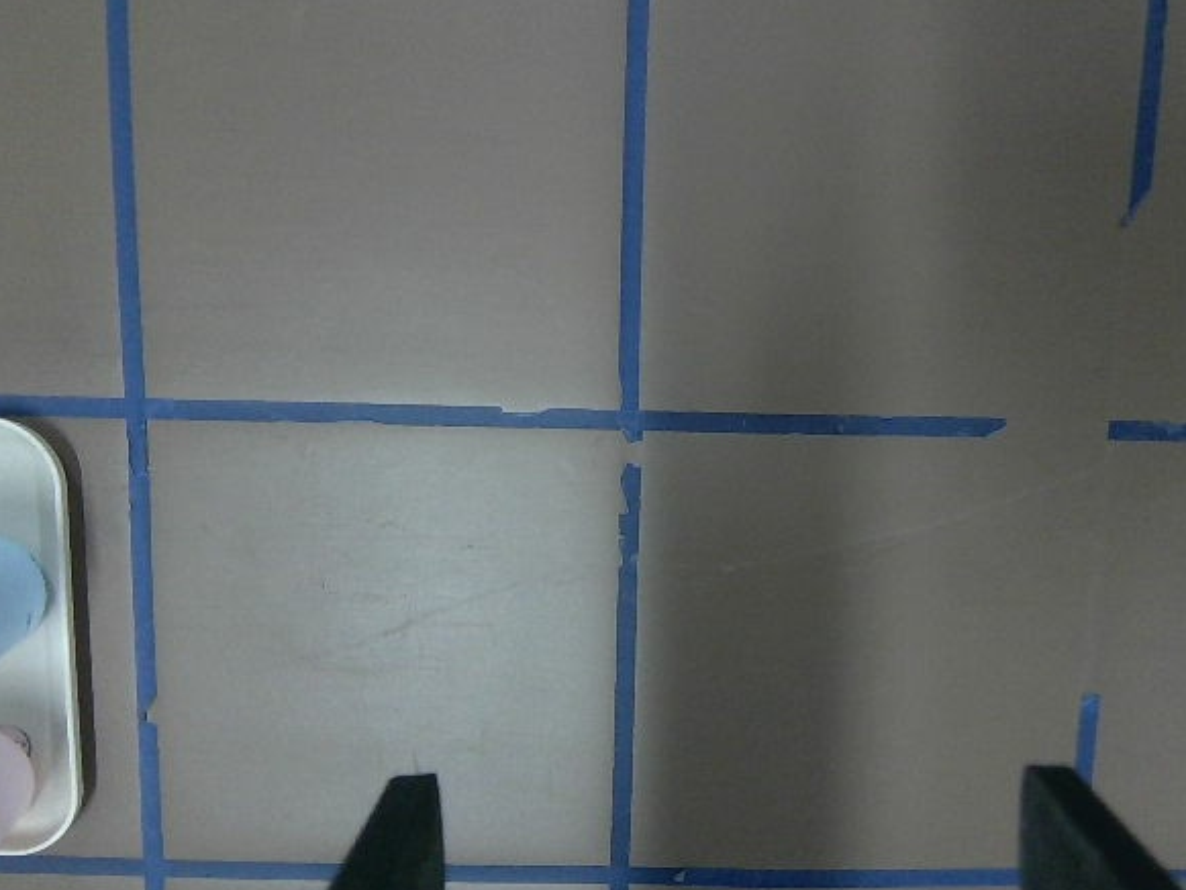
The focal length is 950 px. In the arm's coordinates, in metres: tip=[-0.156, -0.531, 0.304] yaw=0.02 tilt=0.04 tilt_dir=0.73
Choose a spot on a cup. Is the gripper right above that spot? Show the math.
Cup: at (19, 578)
Spot straight below the gripper: (663, 512)
Gap right in the picture ≈ -0.306 m
Gap up in the picture ≈ -0.022 m
Picture right, in the arm's axes = (cos(yaw), sin(yaw)) = (cos(0.02), sin(0.02)) = (1.000, 0.020)
Picture up, in the arm's axes = (-sin(yaw), cos(yaw)) = (-0.020, 1.000)
Move = gap right * picture right + gap up * picture up = -0.306 * (1.000, 0.020) + (-0.022) * (-0.020, 1.000) = (-0.306, -0.028) m
Goal = tip + move = (-0.156, -0.531) + (-0.306, -0.028) = (-0.462, -0.559) m
Length of the move = sqrt((-0.306)^2 + (-0.028)^2) = 0.307 m
Lined up (within 0.02 m)? 0.307 >= 0.02, so no
